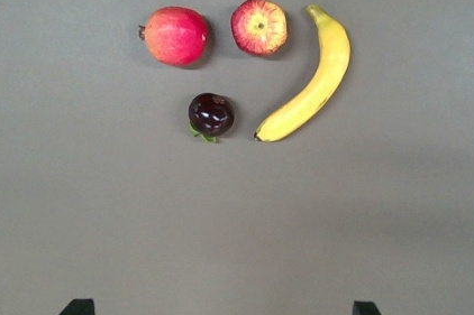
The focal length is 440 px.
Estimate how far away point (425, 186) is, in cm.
61.1
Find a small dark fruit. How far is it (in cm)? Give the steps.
Position in the image: (210, 112)
Endpoints: (211, 93), (211, 141)
Size in pixels = 141 − 93 = 48 px
True size ≈ 6.4 cm
Depth = focal length × true size / size in pixels = 440 × 6.4 / 48 = 58.7 cm
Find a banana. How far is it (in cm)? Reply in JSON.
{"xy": [295, 112], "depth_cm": 56.9}
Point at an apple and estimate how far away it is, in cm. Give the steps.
Position in the image: (258, 22)
Endpoints: (231, 27), (286, 27)
Size in pixels = 286 − 231 = 55 px
True size ≈ 6.7 cm
Depth = focal length × true size / size in pixels = 440 × 6.7 / 55 = 53.6 cm
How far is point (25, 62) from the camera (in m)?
0.62
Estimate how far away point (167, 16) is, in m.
0.53
